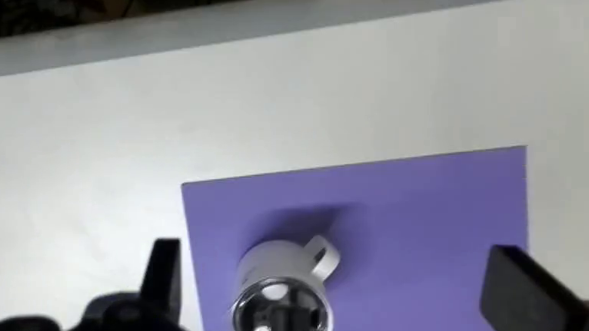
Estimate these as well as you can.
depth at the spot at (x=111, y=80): 52.2 centimetres
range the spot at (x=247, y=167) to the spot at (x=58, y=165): 18.6 centimetres
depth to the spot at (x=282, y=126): 53.8 centimetres
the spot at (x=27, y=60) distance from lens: 52.1 centimetres
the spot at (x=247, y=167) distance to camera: 54.3 centimetres
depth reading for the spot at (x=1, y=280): 55.2 centimetres
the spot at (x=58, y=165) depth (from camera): 53.2 centimetres
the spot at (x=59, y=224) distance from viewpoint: 54.3 centimetres
